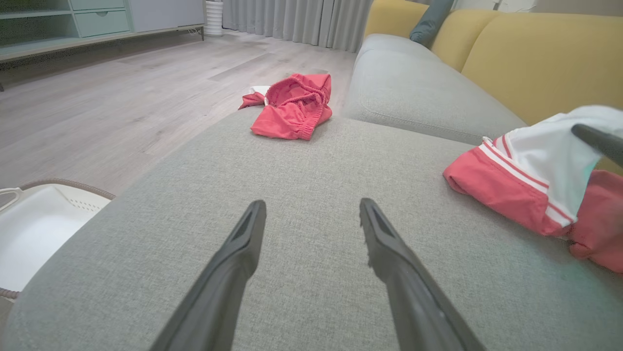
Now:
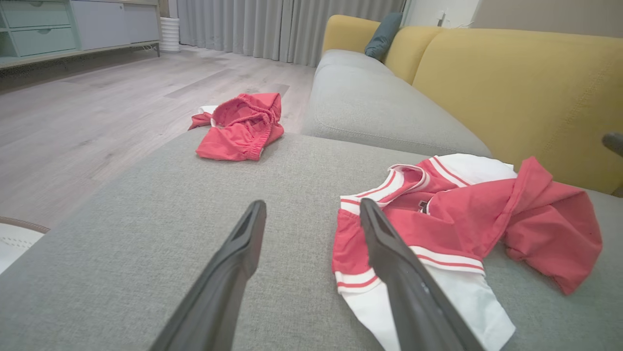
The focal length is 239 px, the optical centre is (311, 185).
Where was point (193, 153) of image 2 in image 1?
[248, 130]
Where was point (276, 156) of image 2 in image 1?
[326, 137]
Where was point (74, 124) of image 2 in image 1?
[128, 102]
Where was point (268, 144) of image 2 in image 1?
[318, 125]
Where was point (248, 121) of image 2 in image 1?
[300, 101]
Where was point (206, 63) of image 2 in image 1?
[247, 47]
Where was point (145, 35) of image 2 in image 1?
[191, 18]
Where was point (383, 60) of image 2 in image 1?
[430, 46]
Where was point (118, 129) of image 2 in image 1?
[167, 109]
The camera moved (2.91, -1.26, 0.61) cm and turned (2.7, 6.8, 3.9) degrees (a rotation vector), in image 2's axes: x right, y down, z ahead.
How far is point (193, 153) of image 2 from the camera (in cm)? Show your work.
Same point in image 1: (248, 130)
Lens distortion: small
Corrected for the turn = (248, 130) rotated by (-2.7, -6.8, -3.9) degrees = (214, 145)
Parallax in x = 214 − 193 = 21 px
Pixels from centre = 214 − 311 = -97 px
Depth = (focal length × move right − pixels from centre × move ahead) ÷ parallax = (239 × 2.91 − (-97) × 0.61) ÷ 21 = (695.49 − (-59.17)) ÷ 21 = 754.66 ÷ 21 = 35.9 cm
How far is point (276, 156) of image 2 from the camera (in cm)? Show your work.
Same point in image 1: (326, 137)
Lens distortion: small
Corrected for the turn = (326, 137) rotated by (-2.7, -6.8, -3.9) degrees = (295, 149)
Parallax in x = 295 − 276 = 19 px
Pixels from centre = 295 − 311 = -16 px
Depth = (focal length × move right − pixels from centre × move ahead) ÷ parallax = (239 × 2.91 − (-16) × 0.61) ÷ 19 = (695.49 − (-9.76)) ÷ 19 = 705.25 ÷ 19 = 37.1 cm
